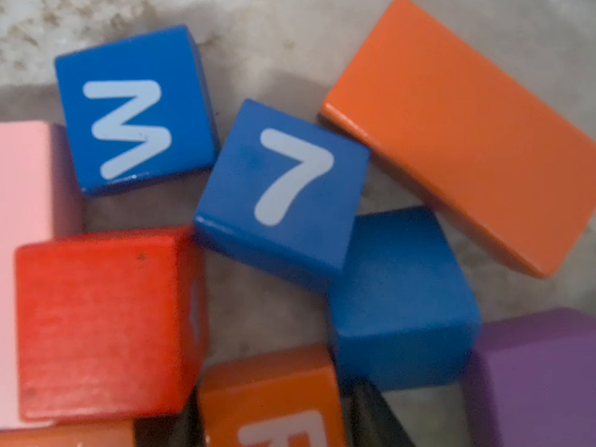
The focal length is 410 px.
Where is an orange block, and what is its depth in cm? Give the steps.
Pixel: (465, 136)
Edge pixels: (356, 54), (584, 228)
Size in pixels = sqrt((584 - 356)**2 + (228 - 54)**2) = 287 px
Physical size ~ 5.9 cm
Distance from the camera = focal length * physical size / size in pixels = 410 * 5.9 / 287 = 8.4 cm
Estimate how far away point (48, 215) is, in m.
0.085
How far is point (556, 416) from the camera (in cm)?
8.4
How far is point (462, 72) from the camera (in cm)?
8.7
